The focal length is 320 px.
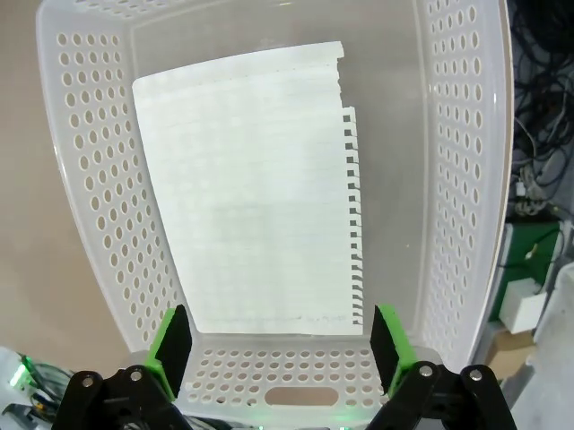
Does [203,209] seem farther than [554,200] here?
No

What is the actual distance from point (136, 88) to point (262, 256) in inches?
5.77

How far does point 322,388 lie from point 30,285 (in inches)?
13.25

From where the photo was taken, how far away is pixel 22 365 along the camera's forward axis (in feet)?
1.98

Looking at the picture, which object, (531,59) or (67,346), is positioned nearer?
(67,346)

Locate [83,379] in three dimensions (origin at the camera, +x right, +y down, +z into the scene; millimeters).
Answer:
(-65, 50, 82)

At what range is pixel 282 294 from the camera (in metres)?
0.24

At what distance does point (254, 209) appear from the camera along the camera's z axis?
217 millimetres

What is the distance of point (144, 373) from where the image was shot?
9.0cm

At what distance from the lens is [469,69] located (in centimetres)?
12.0

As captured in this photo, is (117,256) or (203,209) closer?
(117,256)

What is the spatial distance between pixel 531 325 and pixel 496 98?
132.1 centimetres

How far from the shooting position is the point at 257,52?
0.17 meters

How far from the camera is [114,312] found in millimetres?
175

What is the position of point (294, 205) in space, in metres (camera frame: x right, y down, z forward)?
(0.005, -0.012, 0.213)

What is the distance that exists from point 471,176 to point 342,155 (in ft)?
0.27

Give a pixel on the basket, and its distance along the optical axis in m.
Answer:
(91,206), 0.157 m

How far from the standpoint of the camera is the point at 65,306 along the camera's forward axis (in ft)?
0.96

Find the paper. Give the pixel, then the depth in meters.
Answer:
(252,188), 0.211 meters
